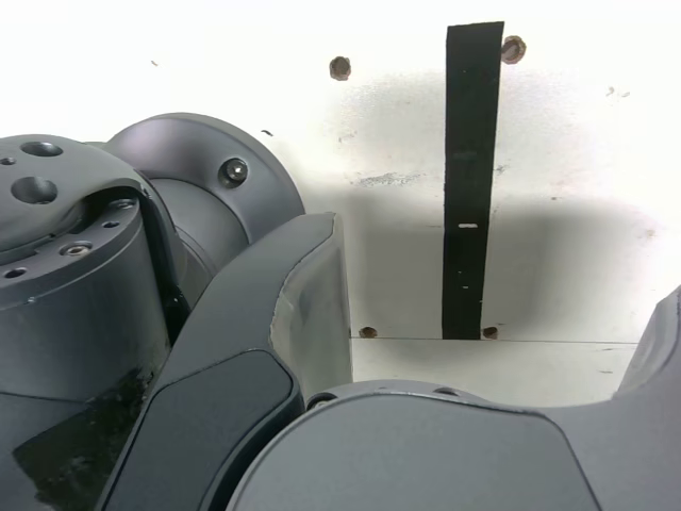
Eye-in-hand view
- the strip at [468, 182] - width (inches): 0.8
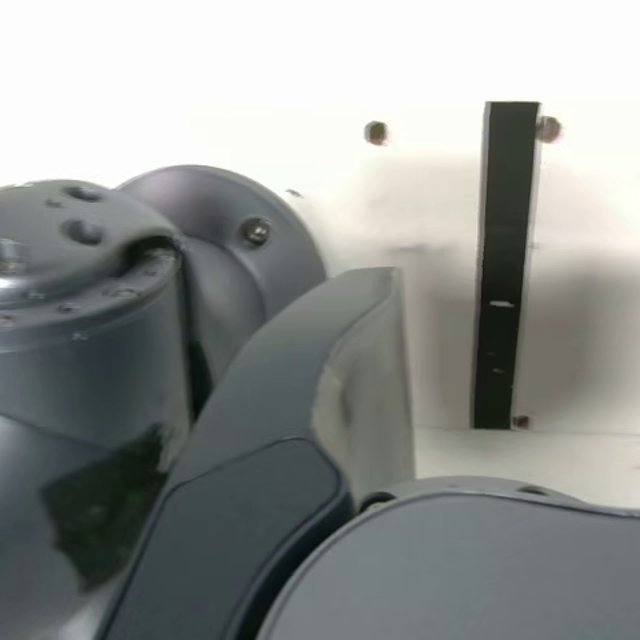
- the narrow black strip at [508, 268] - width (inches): 0.8
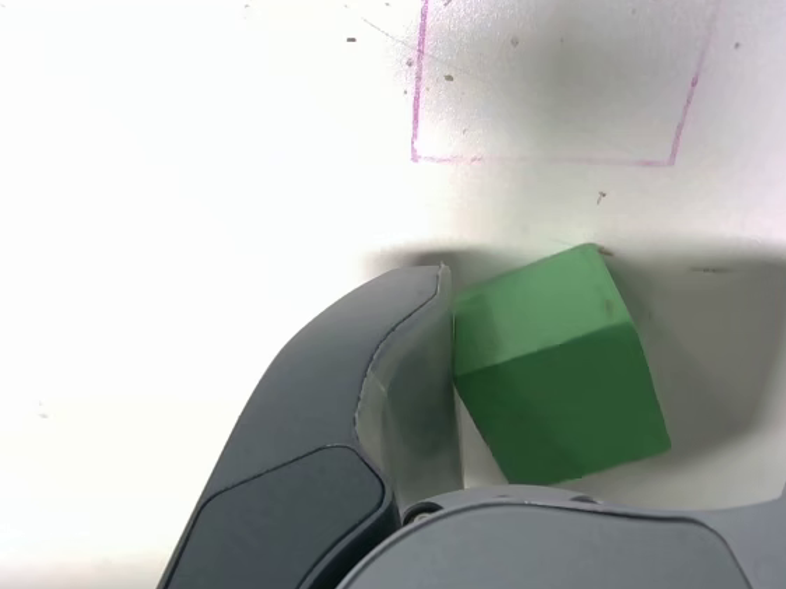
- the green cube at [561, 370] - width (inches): 1.6
